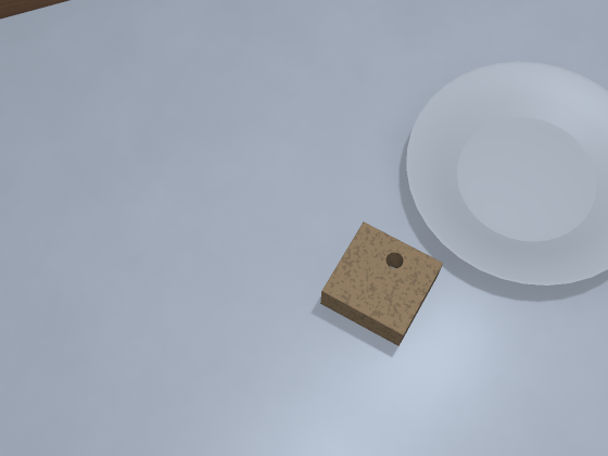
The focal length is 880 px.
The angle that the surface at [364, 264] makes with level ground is 0°.
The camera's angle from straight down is 24°.
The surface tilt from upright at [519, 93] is 66°.
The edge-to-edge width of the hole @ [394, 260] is 12mm.
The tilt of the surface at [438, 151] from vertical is 66°.
